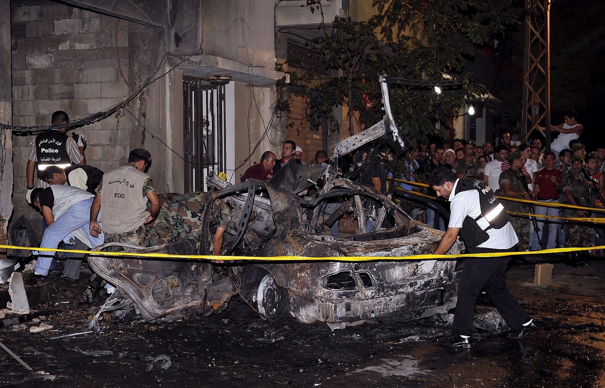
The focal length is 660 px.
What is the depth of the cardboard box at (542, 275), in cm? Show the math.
Edges: (543, 263), (543, 284)
Real size ≈ 31.8 cm
Apparent size = 284 - 263 = 21 px
Depth = focal length × real size / apparent size = 660 × 31.8 / 21 = 999.4 cm
